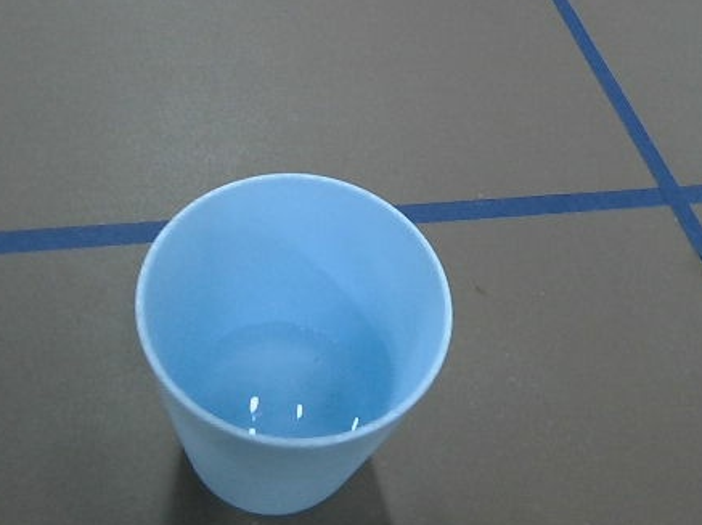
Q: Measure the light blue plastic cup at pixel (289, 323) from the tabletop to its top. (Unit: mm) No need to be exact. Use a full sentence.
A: The light blue plastic cup at pixel (289, 323) rises 86 millimetres from the tabletop.
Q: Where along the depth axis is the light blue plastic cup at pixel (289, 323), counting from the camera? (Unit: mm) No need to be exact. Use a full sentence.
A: In this image, the depth of the light blue plastic cup at pixel (289, 323) is roughly 249 millimetres.
